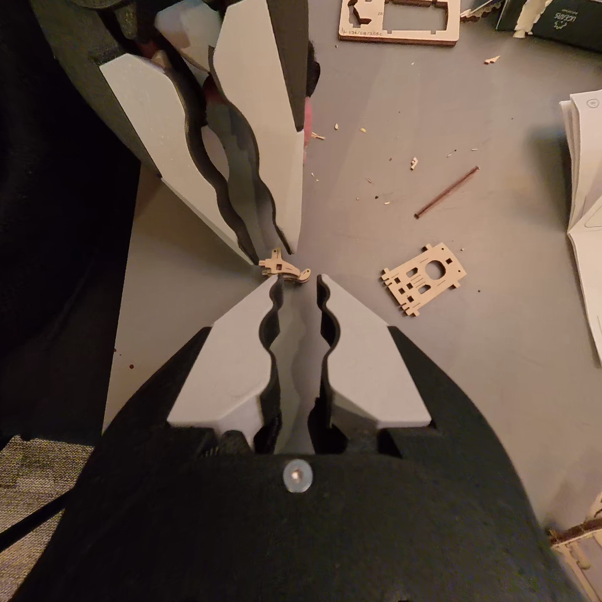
Depth estimate for the spot at pixel (23, 506), please. Report lengths in meters. Round it. 0.78
Depth estimate for the spot at pixel (593, 451), please. Report lengths in meters. Round it. 0.15
Depth estimate for the spot at pixel (472, 185), please. Report lengths in meters. Round it. 0.18
Depth estimate for the spot at pixel (527, 533), please. Report lengths in meters. Round it. 0.05
Depth estimate for the spot at pixel (364, 185), please. Report lengths in meters. Round it. 0.18
